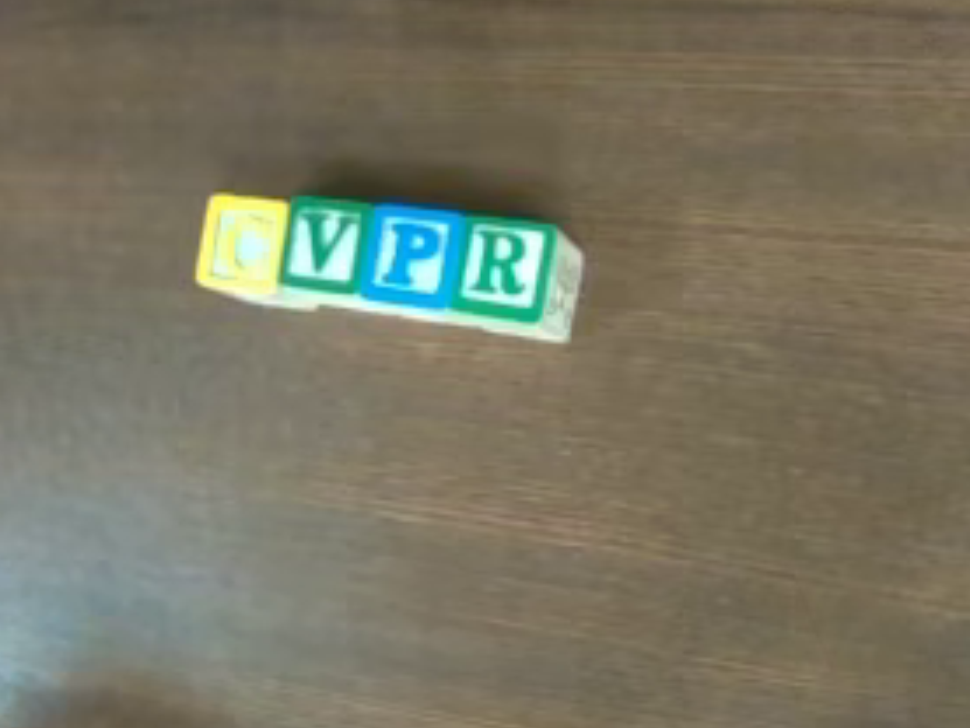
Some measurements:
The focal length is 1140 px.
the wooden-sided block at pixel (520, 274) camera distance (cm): 34
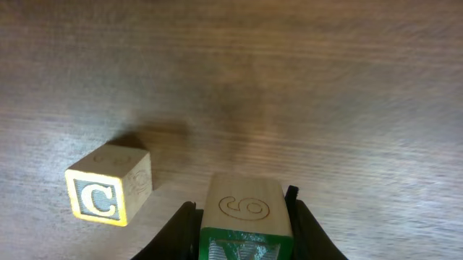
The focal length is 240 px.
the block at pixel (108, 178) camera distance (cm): 11
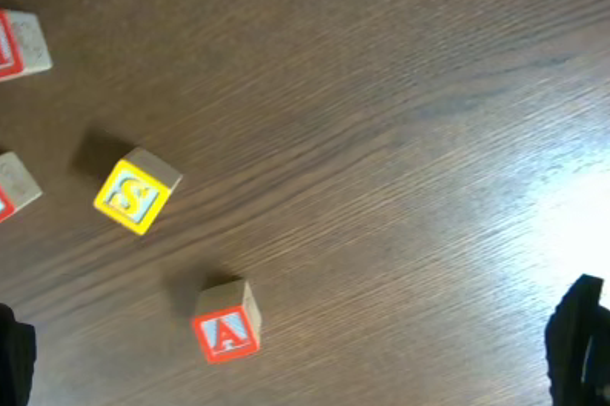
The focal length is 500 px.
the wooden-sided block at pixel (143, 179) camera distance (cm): 25
